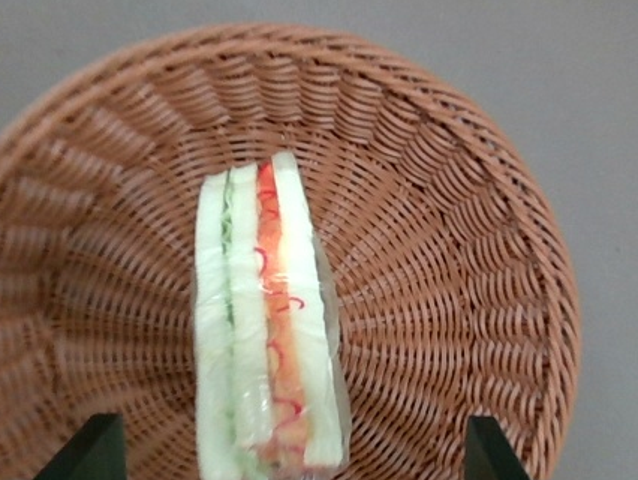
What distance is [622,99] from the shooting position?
323mm

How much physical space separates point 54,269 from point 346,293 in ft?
0.481

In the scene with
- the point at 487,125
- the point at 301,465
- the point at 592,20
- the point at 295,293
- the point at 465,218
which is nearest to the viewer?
the point at 301,465

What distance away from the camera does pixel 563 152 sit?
32.2 centimetres

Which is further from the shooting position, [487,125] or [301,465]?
[487,125]

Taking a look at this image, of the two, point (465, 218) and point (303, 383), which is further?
point (465, 218)

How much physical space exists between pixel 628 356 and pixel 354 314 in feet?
0.552

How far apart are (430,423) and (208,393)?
0.503 feet

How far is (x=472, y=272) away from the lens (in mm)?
306

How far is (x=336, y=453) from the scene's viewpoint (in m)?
0.191

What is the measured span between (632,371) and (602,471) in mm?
62

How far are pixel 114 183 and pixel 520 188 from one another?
197 millimetres

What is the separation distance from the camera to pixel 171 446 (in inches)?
11.82

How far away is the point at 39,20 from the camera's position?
301 mm

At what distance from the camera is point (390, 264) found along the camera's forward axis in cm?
30.1

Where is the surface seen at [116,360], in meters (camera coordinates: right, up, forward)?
(-0.103, -0.062, 0.300)

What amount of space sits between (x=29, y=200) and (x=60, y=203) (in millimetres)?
16

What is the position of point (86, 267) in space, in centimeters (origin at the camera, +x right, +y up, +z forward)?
(-11.7, -1.4, 29.6)

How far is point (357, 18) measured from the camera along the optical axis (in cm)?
31.2

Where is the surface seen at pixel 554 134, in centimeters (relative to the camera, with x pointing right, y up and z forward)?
(13.3, 6.0, 32.2)

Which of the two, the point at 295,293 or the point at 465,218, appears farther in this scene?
the point at 465,218

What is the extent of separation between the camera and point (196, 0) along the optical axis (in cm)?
30.6

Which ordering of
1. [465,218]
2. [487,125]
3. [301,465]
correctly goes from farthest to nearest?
[465,218]
[487,125]
[301,465]
